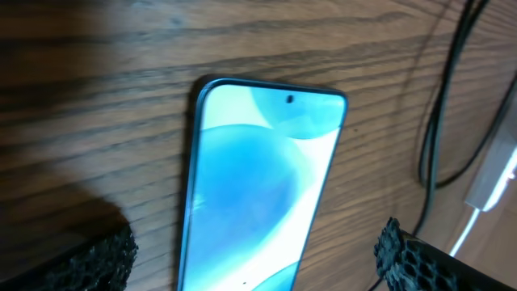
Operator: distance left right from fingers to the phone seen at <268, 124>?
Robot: right 0.005 metres
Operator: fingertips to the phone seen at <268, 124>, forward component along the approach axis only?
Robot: 0.025 metres
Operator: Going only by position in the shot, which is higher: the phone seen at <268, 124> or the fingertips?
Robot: the phone seen at <268, 124>
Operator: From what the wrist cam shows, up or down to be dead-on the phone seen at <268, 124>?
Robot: up
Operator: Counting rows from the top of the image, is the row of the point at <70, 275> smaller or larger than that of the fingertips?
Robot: larger
